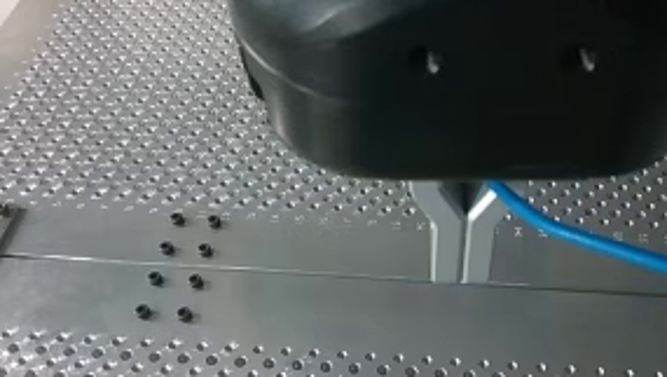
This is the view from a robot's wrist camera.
A string stretched from point (207, 87) to point (485, 314) would measure 36.0 centimetres.
A string stretched from point (284, 352) to point (574, 312) would measure 21.3 centimetres.
A string stretched from point (200, 240) to point (174, 218) would measure 3.3 centimetres.
